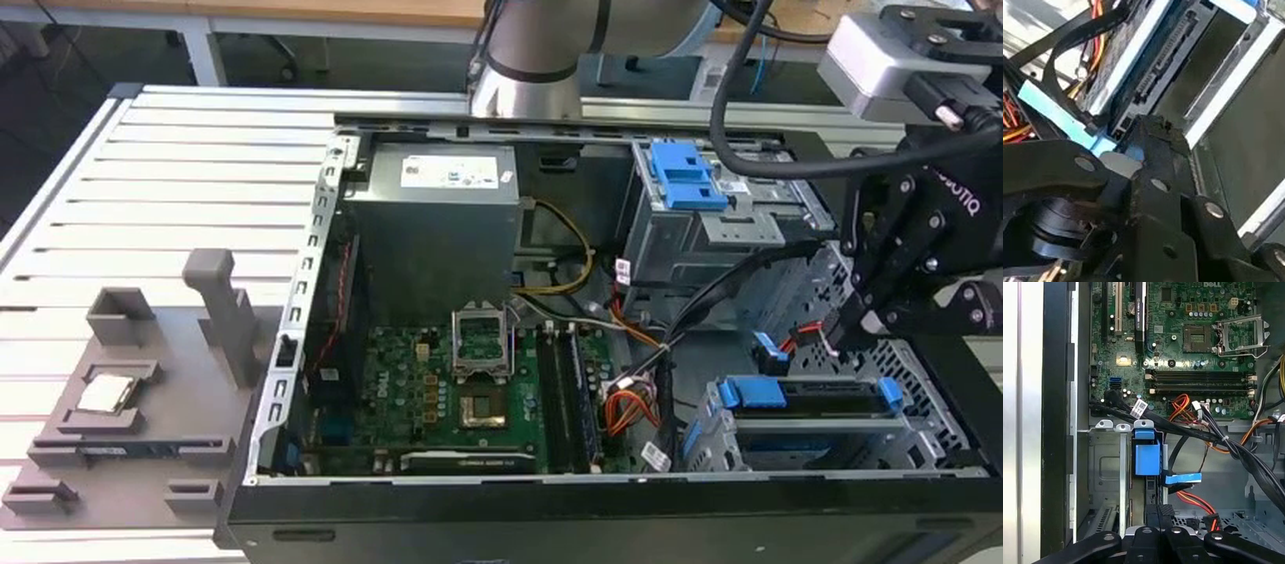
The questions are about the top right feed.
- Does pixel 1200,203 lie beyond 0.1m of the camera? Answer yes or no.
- yes
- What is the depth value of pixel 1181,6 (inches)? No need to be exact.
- 7in
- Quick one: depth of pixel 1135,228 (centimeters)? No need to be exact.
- 9cm
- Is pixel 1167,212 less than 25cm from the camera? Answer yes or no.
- yes
